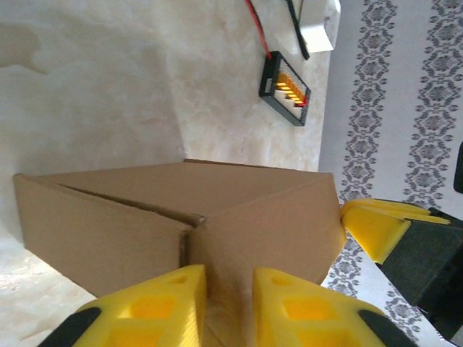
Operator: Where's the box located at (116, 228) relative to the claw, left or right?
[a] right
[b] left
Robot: b
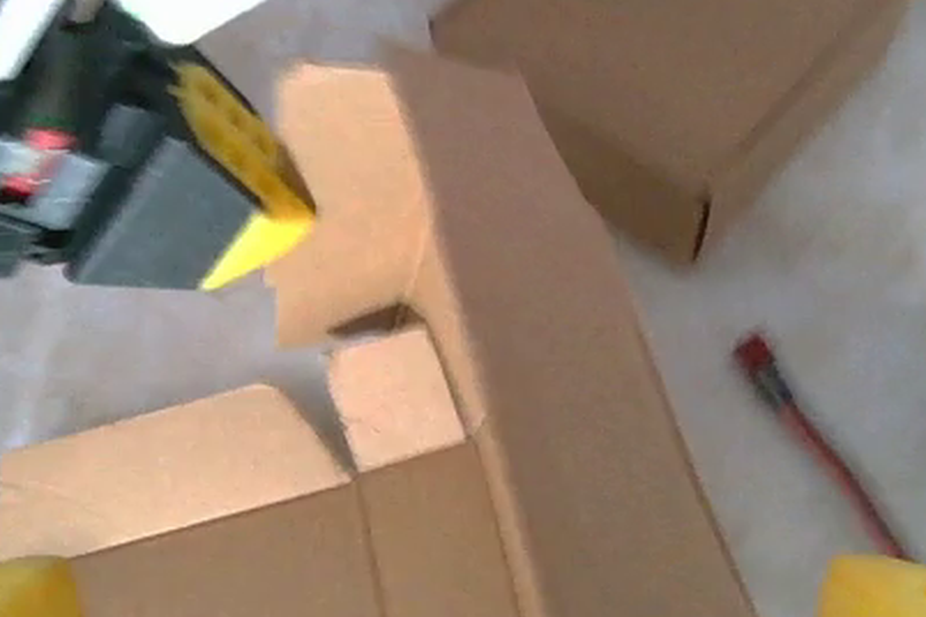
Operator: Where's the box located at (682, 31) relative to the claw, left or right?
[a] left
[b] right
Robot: b
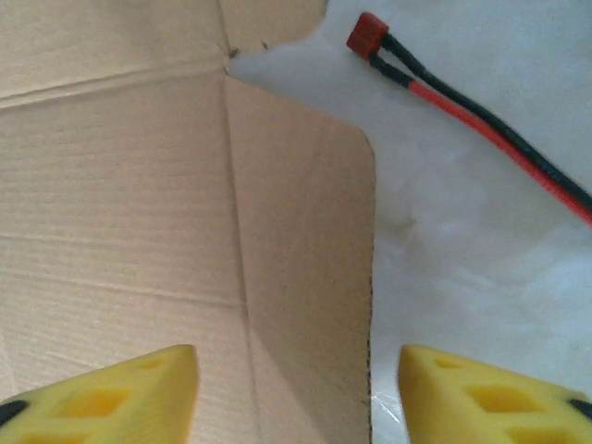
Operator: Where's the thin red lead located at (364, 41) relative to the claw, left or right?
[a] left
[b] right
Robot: b
